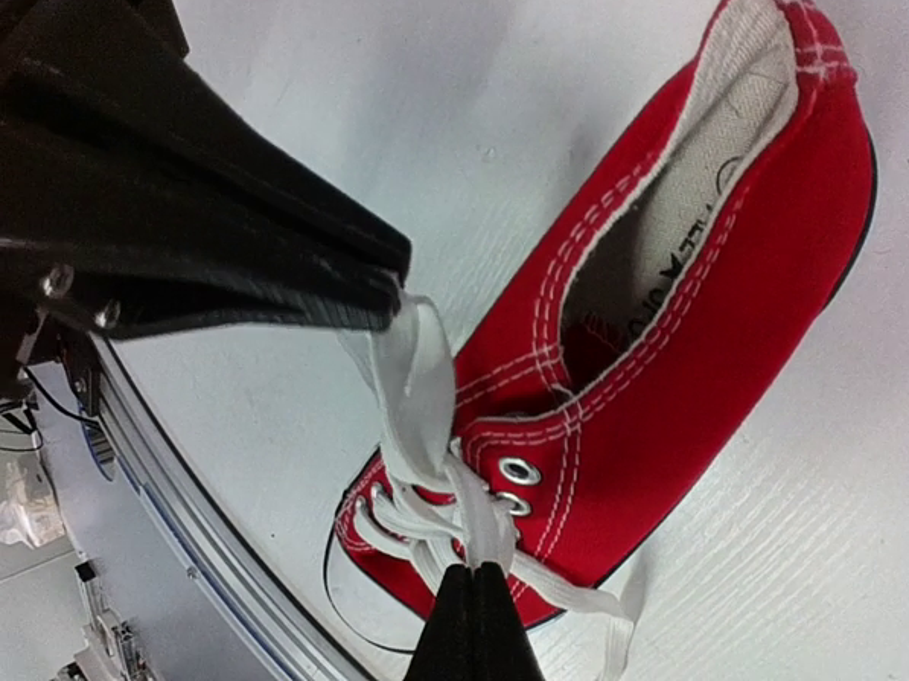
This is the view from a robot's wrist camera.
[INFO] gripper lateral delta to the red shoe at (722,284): Right by 45 mm.
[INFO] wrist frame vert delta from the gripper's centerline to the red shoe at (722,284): Up by 51 mm.
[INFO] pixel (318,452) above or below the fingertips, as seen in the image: Above.
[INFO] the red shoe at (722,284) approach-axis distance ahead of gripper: 25 mm.
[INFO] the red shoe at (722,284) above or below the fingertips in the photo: Above.
